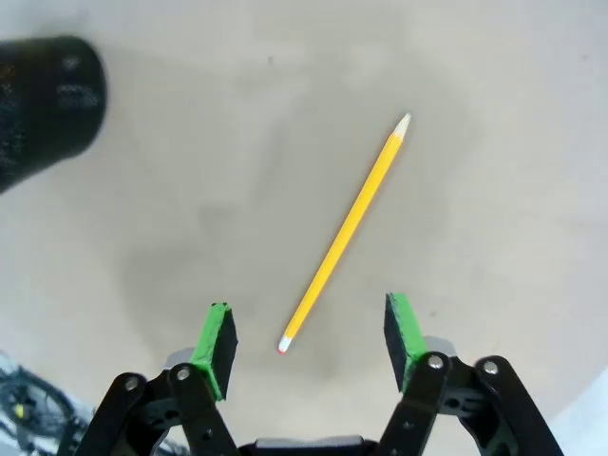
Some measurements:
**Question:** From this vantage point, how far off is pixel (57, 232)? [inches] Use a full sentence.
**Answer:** The camera's distance to pixel (57, 232) comes out to 8.0 in.

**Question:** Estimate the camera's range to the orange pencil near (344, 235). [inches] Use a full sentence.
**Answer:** The orange pencil near (344, 235) appears at a camera distance of 7.7 in.

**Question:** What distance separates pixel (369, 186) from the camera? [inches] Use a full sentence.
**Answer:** From the lens, pixel (369, 186) is about 7.2 in away.

